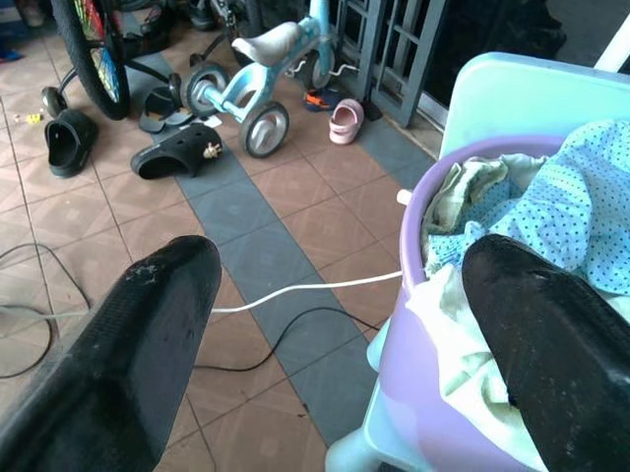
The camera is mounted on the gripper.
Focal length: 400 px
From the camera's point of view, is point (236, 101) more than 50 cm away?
Yes
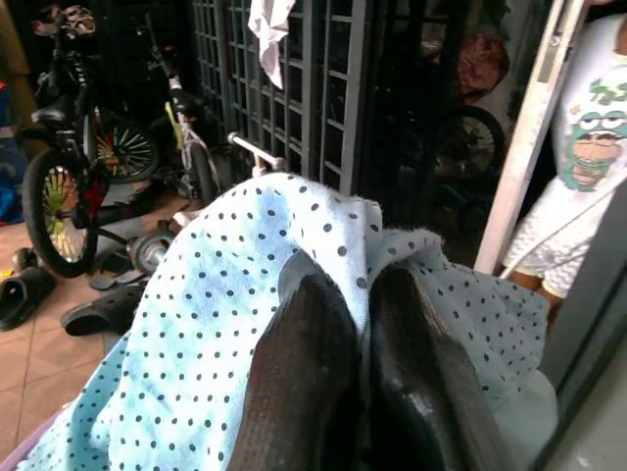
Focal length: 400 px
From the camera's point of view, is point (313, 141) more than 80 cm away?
Yes
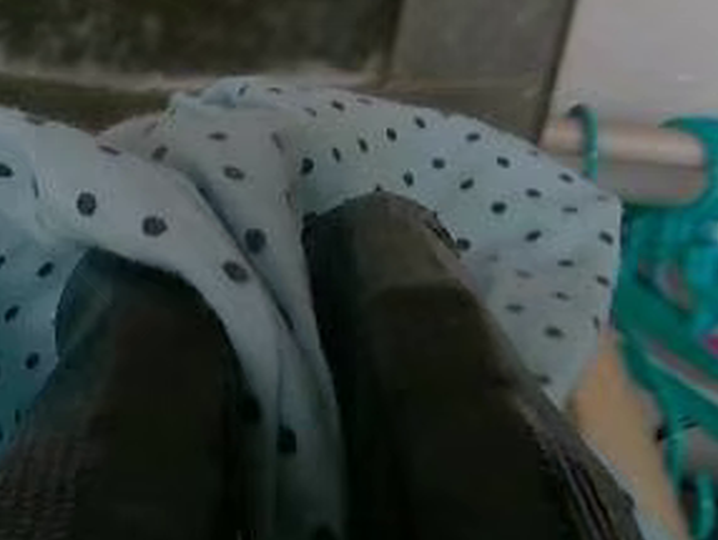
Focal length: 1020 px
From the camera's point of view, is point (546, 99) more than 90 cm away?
No
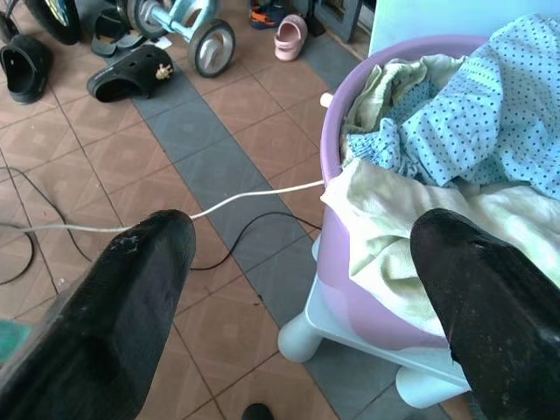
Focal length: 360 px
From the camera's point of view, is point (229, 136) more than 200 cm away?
No
